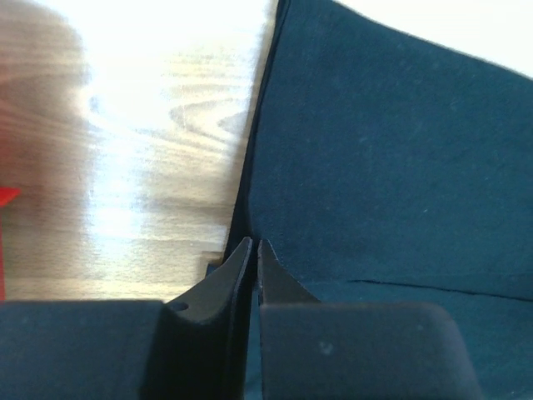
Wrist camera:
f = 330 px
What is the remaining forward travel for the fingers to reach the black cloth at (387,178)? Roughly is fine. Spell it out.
Two inches
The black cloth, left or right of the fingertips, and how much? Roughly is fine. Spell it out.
Right three inches
